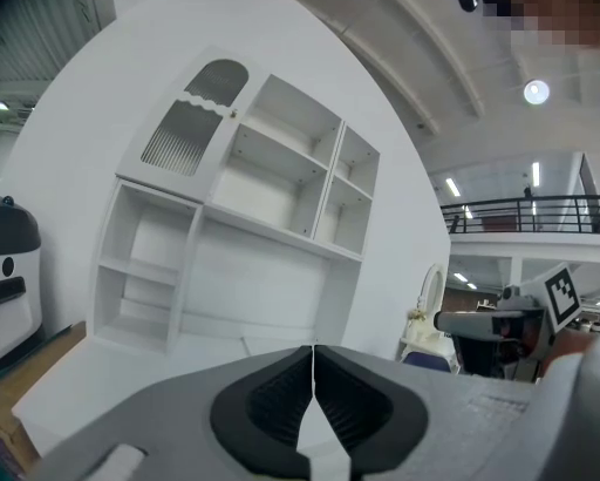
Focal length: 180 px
Operator: If you measured from the camera, would the spot at pixel (x=236, y=192) or the spot at pixel (x=384, y=181) be closer?
Robot: The spot at pixel (x=236, y=192).
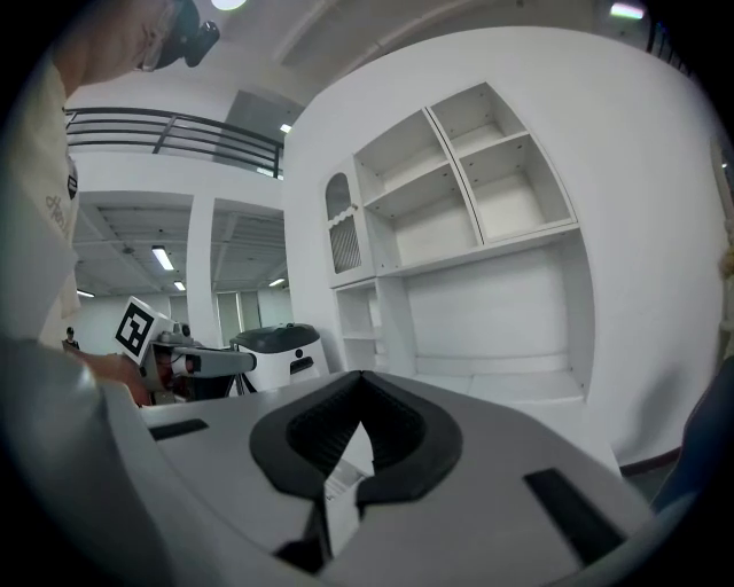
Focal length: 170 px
Operator: If you measured from the camera, would the spot at pixel (x=428, y=217) or the spot at pixel (x=379, y=343) be closer?
Robot: The spot at pixel (x=428, y=217).
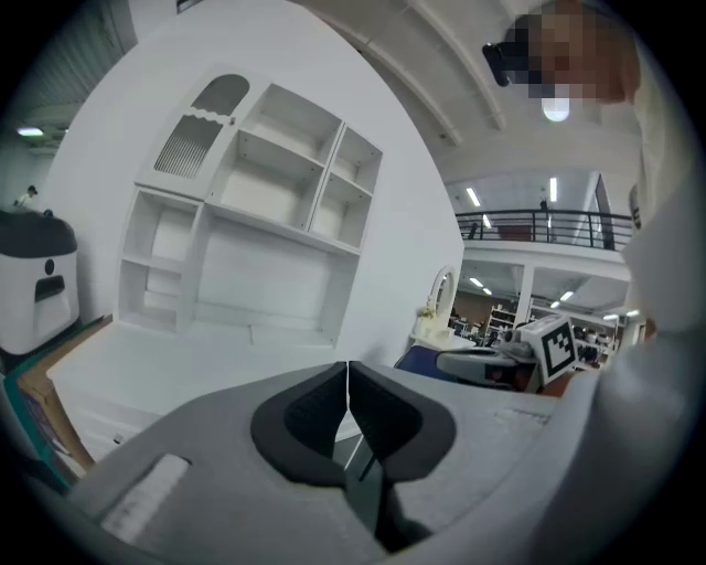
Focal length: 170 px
Operator: If you measured from the camera, would the spot at pixel (x=417, y=365) or the spot at pixel (x=383, y=231) be closer?
Robot: The spot at pixel (x=417, y=365).
